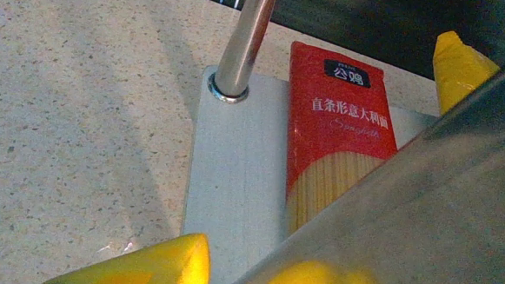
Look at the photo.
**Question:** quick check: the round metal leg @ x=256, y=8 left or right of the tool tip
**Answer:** left

